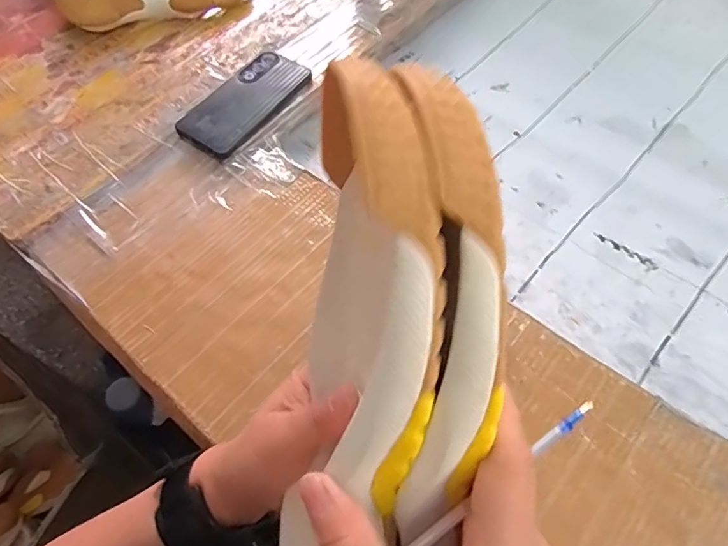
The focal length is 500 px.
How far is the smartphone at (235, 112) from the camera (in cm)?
58.8
